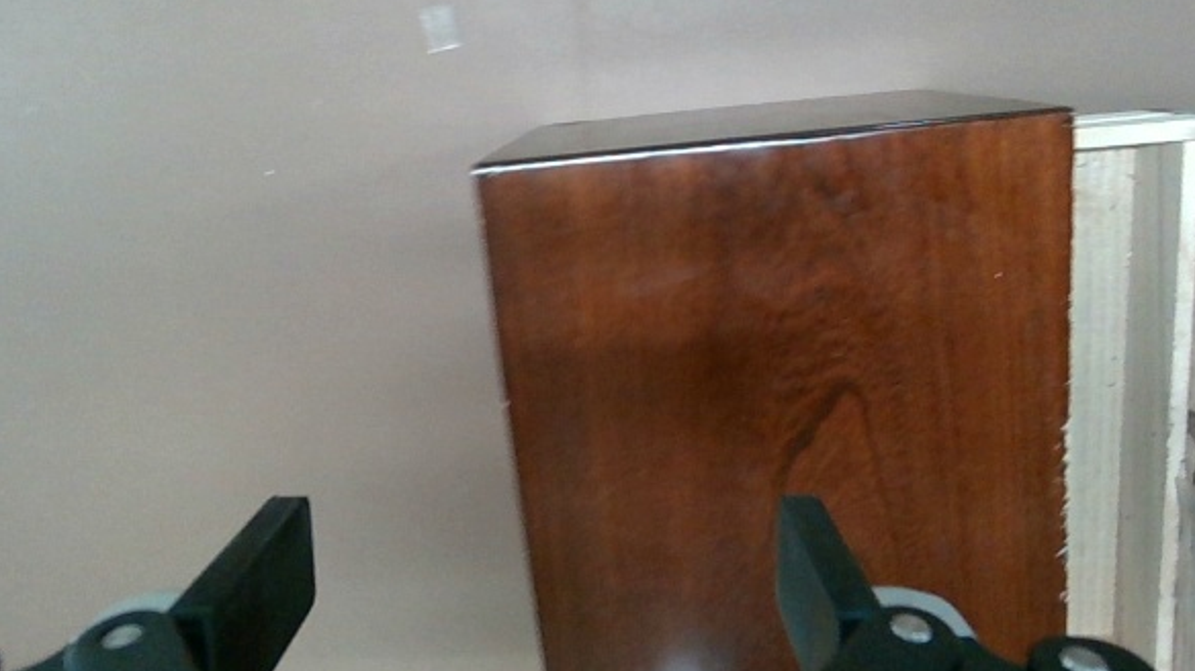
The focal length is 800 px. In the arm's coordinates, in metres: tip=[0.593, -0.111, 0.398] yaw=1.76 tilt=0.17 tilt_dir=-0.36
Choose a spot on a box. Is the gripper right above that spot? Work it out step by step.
Box: at (790, 383)
Where the gripper would land: (606, 265)
Gap right in the image ≈ 0.083 m
Gap up in the image ≈ -0.056 m
Image right, in the arm's axes = (cos(yaw), sin(yaw)) = (cos(1.76), sin(1.76)) = (-0.188, 0.982)
Image up, in the arm's axes = (-sin(yaw), cos(yaw)) = (-0.982, -0.188)
Move = gap right · image right + gap up · image up = 0.083 · (-0.188, 0.982) + (-0.056) · (-0.982, -0.188) = (0.039, 0.092) m
Target = tip + move = (0.593, -0.111) + (0.039, 0.092) = (0.632, -0.019) m
Distance to move = √(0.039² + 0.092²) = 0.100 m
Lined up (within 0.02 m)? 0.100 ≥ 0.02, so no
